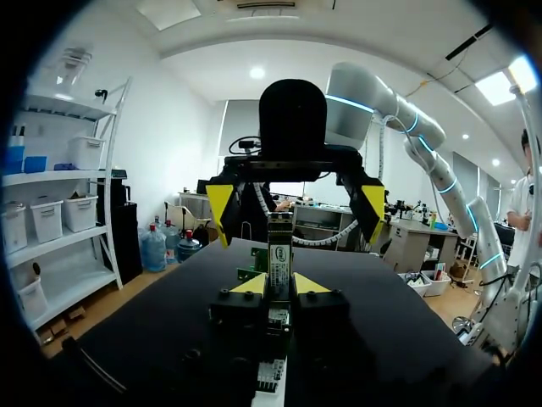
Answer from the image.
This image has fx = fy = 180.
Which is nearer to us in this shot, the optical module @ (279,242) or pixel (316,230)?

The optical module @ (279,242)

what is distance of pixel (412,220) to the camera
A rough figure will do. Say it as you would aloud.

Two hundred thirty-five centimetres

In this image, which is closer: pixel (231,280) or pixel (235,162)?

Pixel (235,162)

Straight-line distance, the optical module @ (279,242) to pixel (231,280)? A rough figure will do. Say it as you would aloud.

Thirty-seven centimetres

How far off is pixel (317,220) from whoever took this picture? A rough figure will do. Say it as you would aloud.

Two hundred ninety-eight centimetres

